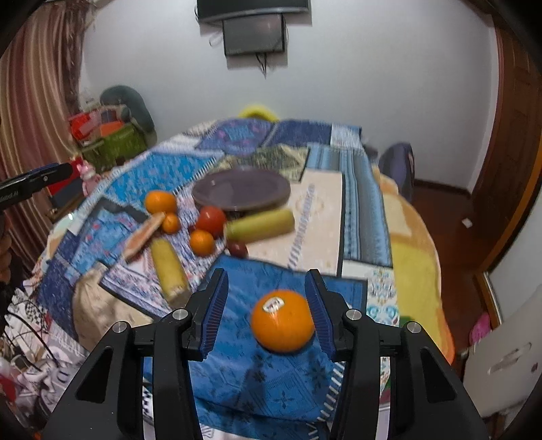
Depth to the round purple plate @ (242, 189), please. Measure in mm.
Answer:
The depth is 423 millimeters.
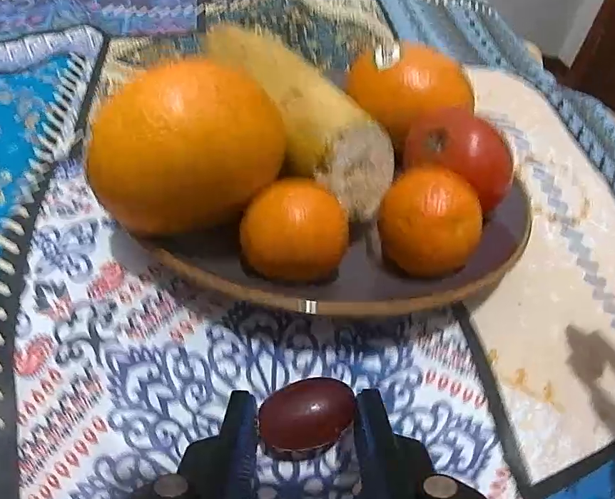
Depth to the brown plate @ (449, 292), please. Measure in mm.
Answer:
The depth is 134 millimeters.
